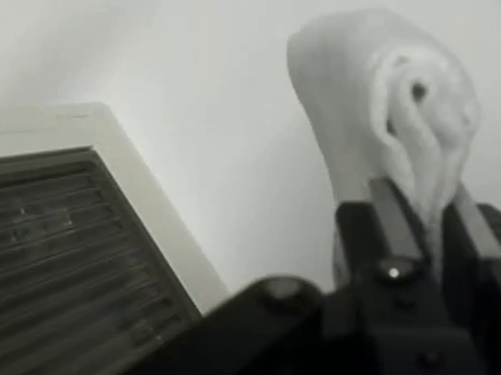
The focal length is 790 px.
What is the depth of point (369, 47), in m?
0.175
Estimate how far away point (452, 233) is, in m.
0.150
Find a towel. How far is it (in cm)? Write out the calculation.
Pixel: (383, 88)
Edge pixels: (325, 164), (479, 108)
Span in the image = √((479 - 325)² + (164 - 108)²) = 164 px
True span ≈ 3.8 cm
Depth = focal length × true span / span in the image = 790 × 3.8 / 164 = 18.3 cm
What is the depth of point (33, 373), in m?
0.354
